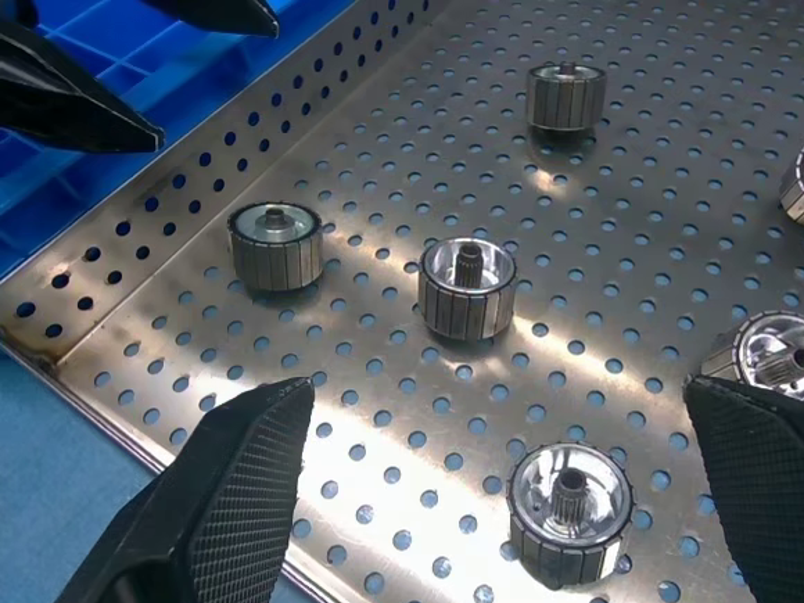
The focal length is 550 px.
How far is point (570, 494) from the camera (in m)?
0.162
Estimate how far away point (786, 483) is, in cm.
7.4
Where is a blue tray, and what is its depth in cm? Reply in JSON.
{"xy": [173, 70], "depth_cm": 23.2}
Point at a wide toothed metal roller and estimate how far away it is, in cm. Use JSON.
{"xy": [569, 90], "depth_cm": 26.7}
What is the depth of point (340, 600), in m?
0.179
